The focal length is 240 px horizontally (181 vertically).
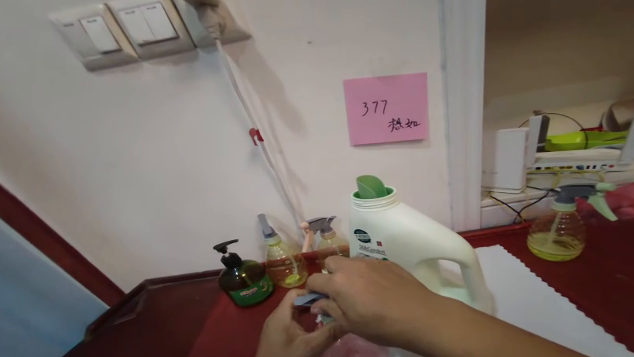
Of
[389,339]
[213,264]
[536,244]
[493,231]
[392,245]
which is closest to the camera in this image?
[389,339]

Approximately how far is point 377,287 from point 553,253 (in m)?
0.42

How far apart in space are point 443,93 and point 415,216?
0.960 ft

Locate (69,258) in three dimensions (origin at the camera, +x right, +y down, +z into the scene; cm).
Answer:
(-56.9, 25.0, 61.2)

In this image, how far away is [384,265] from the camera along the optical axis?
20.6 cm

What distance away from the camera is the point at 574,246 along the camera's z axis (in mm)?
366

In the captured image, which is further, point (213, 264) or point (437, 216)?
point (213, 264)

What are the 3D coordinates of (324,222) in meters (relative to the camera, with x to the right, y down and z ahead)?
(0.015, 0.111, 0.454)

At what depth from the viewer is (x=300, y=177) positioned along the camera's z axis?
48.4 centimetres

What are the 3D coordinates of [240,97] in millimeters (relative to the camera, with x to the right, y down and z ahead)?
(-114, -162, 415)

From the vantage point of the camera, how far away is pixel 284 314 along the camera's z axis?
0.792ft

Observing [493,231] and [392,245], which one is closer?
[392,245]

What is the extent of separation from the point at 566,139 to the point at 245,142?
0.90 m

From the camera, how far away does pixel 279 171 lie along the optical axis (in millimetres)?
483

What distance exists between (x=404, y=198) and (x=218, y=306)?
0.47 m

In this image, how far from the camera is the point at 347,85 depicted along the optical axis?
0.42 meters

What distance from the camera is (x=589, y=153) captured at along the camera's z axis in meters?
0.54

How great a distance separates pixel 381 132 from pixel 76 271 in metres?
0.81

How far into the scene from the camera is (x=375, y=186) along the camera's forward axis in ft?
0.97

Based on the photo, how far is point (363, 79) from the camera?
41.6 cm

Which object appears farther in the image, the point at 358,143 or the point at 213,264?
the point at 213,264

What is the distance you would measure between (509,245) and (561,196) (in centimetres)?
16.1

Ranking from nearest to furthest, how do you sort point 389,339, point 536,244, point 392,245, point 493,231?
point 389,339 → point 392,245 → point 536,244 → point 493,231
